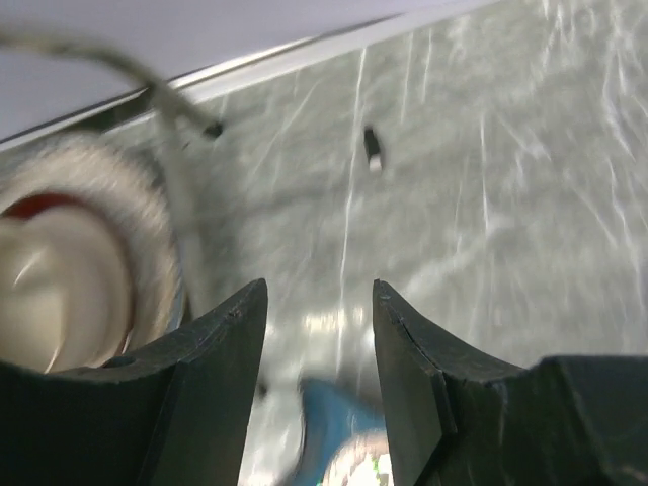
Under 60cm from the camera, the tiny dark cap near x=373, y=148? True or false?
True.
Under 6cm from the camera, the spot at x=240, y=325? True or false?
False.
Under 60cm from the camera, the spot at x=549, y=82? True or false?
True.
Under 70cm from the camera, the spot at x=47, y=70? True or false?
True.
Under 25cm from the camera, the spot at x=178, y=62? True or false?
False.
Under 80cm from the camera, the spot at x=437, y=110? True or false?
True.
